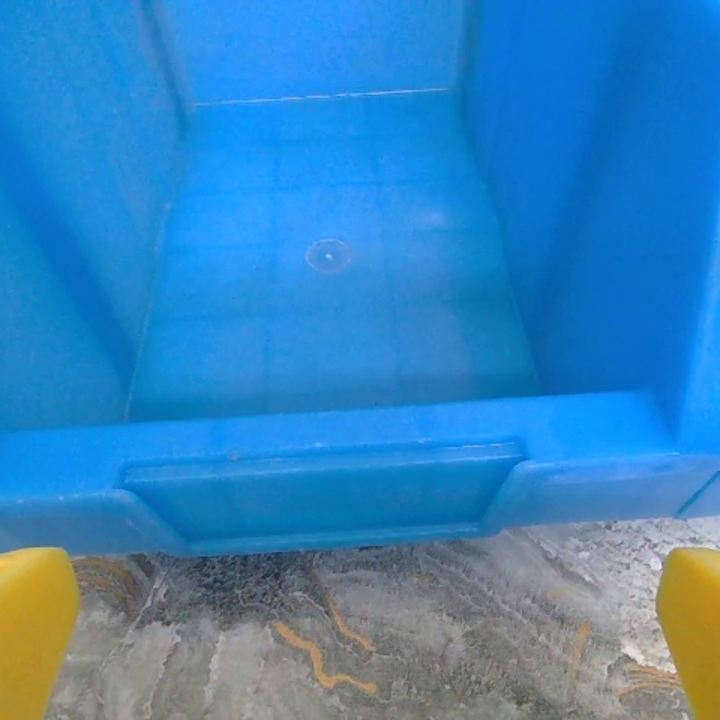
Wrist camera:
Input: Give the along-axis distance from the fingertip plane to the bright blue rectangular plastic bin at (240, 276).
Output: 13.5 cm
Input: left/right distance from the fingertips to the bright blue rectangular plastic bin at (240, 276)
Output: left: 4.5 cm
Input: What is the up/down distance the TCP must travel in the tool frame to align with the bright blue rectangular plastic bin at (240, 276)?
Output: up: 0.8 cm
